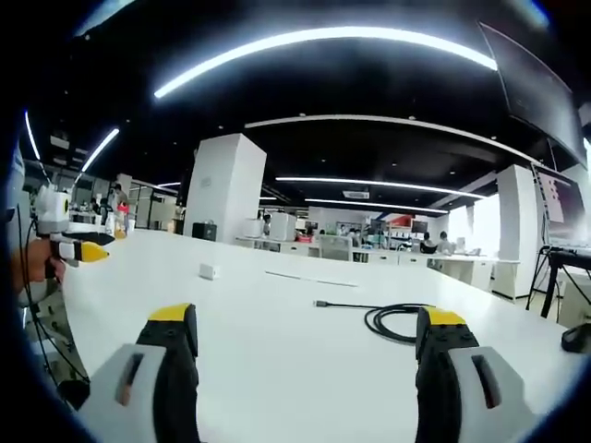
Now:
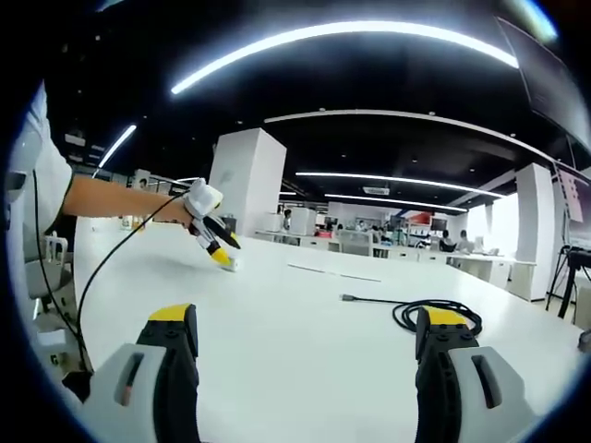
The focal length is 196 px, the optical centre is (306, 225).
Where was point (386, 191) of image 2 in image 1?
[366, 195]
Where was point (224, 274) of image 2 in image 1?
[205, 282]
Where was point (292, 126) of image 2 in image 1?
[272, 132]
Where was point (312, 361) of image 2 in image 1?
[284, 364]
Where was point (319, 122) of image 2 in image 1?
[300, 127]
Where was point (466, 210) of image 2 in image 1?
[447, 212]
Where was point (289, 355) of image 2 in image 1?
[263, 359]
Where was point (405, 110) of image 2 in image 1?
[386, 115]
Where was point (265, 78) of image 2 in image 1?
[247, 84]
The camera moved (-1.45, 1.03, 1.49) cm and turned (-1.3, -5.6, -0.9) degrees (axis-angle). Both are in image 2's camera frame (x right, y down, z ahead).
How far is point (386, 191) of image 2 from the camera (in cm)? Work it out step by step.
Same point in image 1: (366, 195)
Lens distortion: too large to triangulate
Depth: about 504.7 cm
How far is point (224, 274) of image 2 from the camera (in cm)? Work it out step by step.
Same point in image 1: (205, 282)
Lens distortion: too large to triangulate
Depth: about 40.6 cm
